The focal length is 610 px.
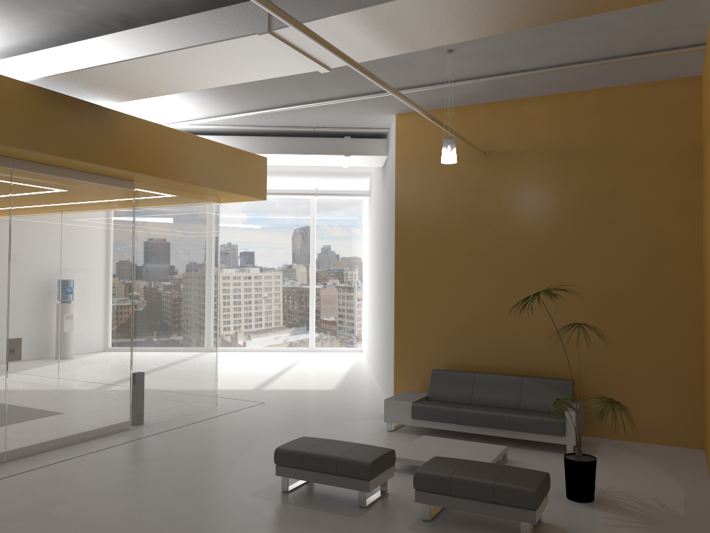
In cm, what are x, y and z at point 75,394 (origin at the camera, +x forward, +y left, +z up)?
(739, 336, -154)

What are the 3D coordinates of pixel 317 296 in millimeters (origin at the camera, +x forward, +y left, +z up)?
(17229, 1039, -845)

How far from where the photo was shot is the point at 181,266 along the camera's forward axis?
8.98 meters

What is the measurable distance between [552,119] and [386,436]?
15.5ft

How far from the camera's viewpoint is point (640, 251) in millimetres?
7701

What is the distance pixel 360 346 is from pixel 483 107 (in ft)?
32.2

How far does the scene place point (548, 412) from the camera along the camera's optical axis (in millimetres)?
7653

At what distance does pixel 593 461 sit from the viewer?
553 cm

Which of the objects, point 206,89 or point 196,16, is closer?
point 196,16

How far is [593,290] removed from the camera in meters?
7.94

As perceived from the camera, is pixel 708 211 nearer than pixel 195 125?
Yes

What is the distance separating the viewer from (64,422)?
727 centimetres

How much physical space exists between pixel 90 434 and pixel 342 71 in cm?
540

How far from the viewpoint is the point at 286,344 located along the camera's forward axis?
56.3ft

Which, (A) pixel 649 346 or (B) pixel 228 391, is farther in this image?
(B) pixel 228 391

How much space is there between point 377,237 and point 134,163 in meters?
5.85

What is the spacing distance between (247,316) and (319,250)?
2.71 metres

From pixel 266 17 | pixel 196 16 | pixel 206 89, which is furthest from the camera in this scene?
pixel 206 89

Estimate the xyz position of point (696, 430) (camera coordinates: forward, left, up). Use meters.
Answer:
(7.37, -4.09, -1.97)

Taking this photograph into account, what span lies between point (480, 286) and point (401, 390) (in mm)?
1946

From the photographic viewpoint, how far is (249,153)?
9.62 metres

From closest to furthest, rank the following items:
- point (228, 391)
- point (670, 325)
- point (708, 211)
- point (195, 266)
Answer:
point (708, 211), point (670, 325), point (195, 266), point (228, 391)

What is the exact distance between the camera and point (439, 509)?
5.31 metres
